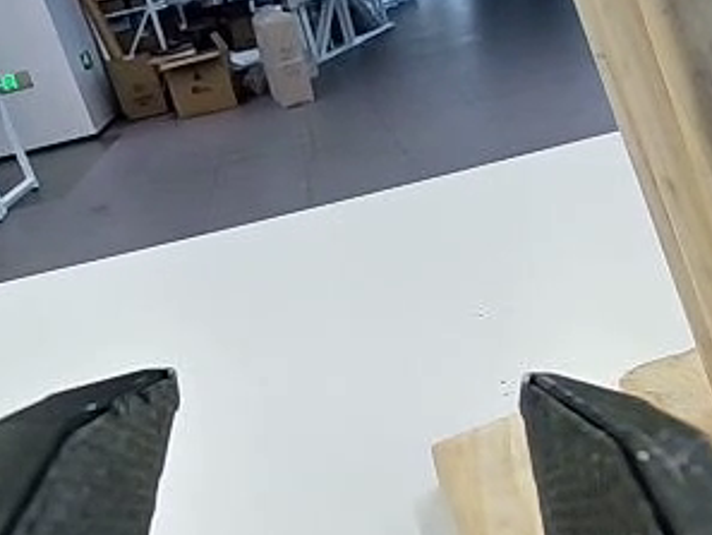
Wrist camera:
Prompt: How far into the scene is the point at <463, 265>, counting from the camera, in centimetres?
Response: 42.9 centimetres

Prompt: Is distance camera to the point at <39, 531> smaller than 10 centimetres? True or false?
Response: true

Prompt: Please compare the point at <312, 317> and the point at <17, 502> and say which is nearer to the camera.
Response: the point at <17, 502>

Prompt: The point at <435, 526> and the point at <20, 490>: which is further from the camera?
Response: the point at <435, 526>

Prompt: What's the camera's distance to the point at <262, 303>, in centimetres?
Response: 44.9 centimetres

